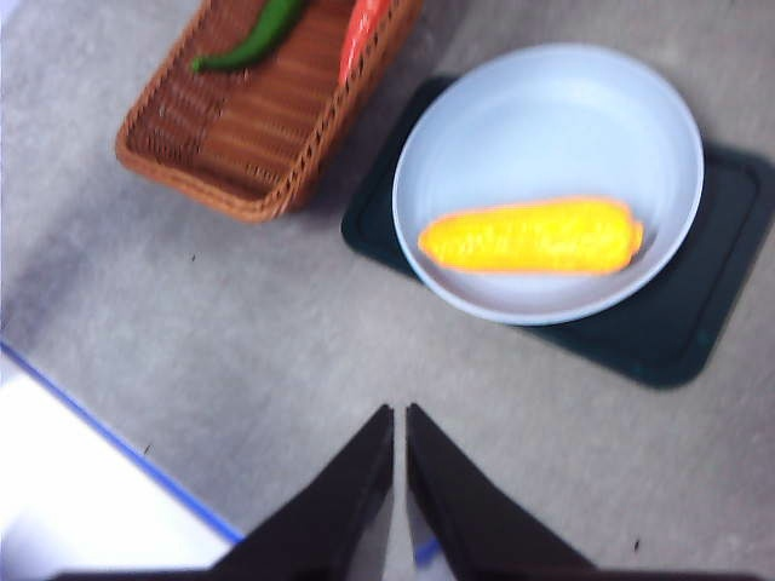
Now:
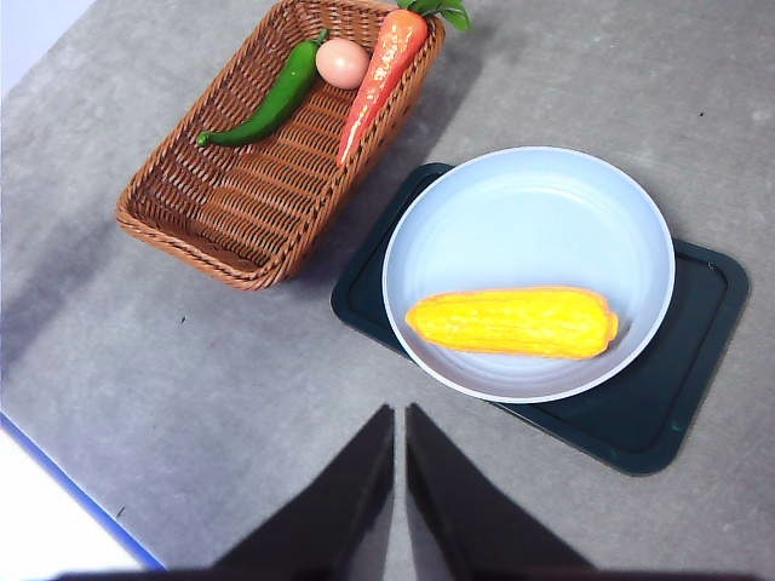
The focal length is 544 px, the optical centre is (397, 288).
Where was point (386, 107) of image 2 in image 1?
[388, 14]
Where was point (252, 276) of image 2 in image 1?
[258, 207]
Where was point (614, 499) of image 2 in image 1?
[639, 414]
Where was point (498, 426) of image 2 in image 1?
[517, 348]
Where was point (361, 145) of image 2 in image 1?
[362, 59]
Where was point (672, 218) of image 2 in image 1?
[701, 118]
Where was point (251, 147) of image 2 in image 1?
[248, 72]
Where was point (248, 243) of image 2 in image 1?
[253, 174]
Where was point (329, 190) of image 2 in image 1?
[332, 111]
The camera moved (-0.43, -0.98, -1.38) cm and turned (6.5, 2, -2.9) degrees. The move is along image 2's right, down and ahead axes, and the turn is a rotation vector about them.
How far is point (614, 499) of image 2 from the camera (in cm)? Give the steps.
In image 1: (639, 414)
Lens distortion: small
Corrected for the turn = (639, 414) rotated by (-6.5, -2, 2.9) degrees = (616, 491)
Disparity in y = 491 − 499 = -8 px, too small to triangulate
Depth by eye ≈ 33.1 cm
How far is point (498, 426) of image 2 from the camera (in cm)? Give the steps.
In image 1: (517, 348)
Lens distortion: small
Corrected for the turn = (517, 348) rotated by (-6.5, -2, 2.9) degrees = (495, 417)
Disparity in y = 417 − 426 = -9 px, too small to triangulate
Depth by eye ≈ 36.9 cm
